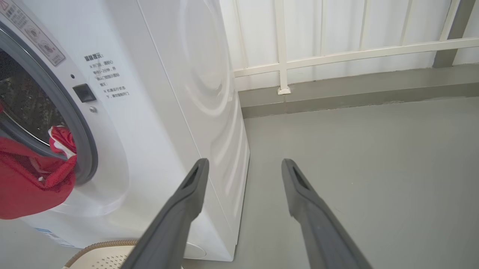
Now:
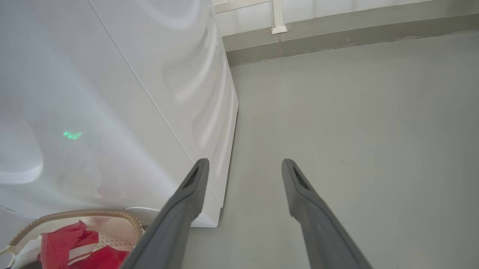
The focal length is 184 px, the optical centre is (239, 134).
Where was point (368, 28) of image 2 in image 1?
[358, 94]
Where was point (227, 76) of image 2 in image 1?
[243, 133]
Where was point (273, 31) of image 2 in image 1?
[279, 92]
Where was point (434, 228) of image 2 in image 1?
out of view
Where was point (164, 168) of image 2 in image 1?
[207, 210]
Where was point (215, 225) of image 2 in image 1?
[231, 259]
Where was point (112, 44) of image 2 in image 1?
[192, 138]
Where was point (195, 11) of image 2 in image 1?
[226, 96]
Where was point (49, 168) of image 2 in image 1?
[125, 205]
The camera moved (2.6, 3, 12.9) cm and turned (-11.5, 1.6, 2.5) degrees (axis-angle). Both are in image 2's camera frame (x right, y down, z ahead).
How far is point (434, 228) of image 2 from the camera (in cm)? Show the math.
Same point in image 1: out of view, so can't triangulate
Estimated depth: about 29.8 cm
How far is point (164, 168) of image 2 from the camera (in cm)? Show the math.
Same point in image 1: (207, 210)
Lens distortion: small
Without the rotation = (207, 210) rotated by (11.5, -1.6, -2.5) degrees = (206, 171)
Parallax in x = 206 - 164 = 42 px
Pixels from centre = 206 - 239 = -33 px
Depth = (focal length * move right - pixels from centre * move ahead) / parallax = (184 * 2.6 - (-33) * 12.9) / 42 = (478.4 - (-425.7)) / 42 = 904.1 / 42 = 21.5 cm
